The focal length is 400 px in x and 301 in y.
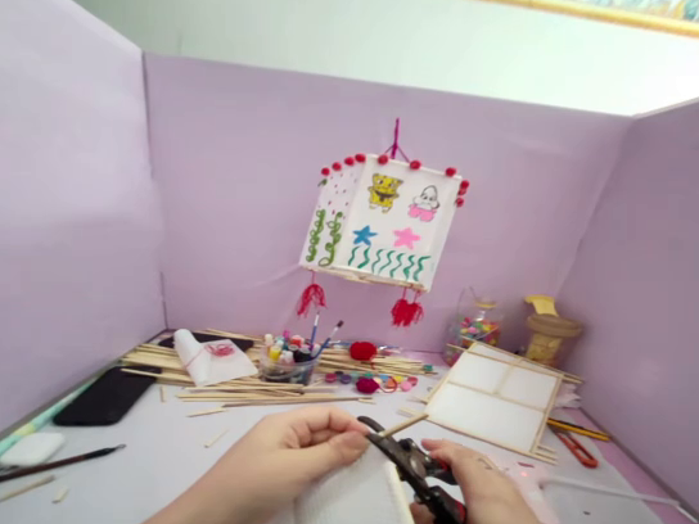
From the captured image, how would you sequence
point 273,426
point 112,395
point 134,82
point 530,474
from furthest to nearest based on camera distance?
point 134,82
point 112,395
point 530,474
point 273,426

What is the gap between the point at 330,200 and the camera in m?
0.623

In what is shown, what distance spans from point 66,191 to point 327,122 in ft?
1.349

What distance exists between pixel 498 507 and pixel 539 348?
496mm

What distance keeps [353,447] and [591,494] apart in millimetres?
376

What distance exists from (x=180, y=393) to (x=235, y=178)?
49.4 cm

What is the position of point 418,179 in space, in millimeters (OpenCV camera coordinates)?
(90, -135, 562)

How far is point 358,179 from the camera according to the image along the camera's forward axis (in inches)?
22.40

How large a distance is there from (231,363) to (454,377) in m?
0.373

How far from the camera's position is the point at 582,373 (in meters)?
0.629

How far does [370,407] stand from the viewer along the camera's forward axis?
1.863 feet

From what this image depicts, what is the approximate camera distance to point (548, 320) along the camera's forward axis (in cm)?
65.3

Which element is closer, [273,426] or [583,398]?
[273,426]

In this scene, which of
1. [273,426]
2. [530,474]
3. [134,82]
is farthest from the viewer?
[134,82]

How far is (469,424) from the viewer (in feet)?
1.708

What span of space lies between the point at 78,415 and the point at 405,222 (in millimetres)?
546

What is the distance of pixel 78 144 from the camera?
56.1 centimetres

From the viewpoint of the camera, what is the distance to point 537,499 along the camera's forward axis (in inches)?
14.14

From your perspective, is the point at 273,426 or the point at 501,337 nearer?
the point at 273,426

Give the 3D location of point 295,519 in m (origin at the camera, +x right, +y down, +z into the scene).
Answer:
(-0.035, 0.214, 0.216)

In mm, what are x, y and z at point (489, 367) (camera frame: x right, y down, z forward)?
(238, 234, 638)

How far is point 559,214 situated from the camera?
752mm

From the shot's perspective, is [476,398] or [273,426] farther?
[476,398]
